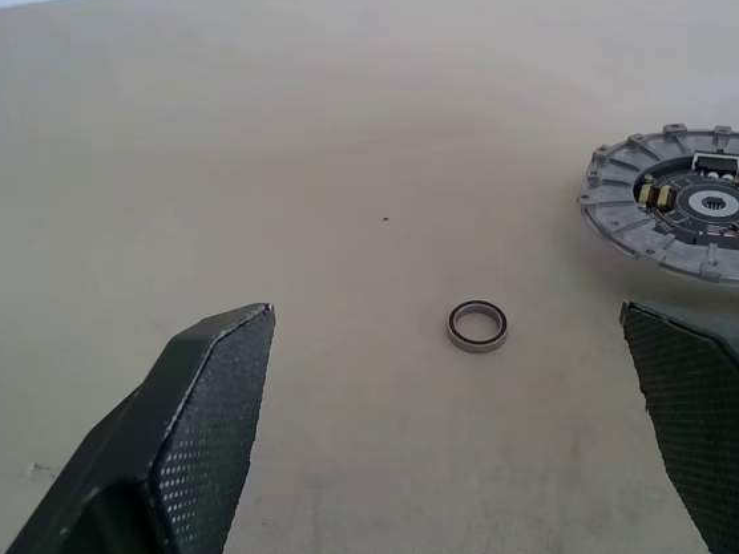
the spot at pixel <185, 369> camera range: 70 mm
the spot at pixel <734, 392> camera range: 66 mm
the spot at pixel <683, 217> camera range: 187 mm
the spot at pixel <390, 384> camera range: 165 mm
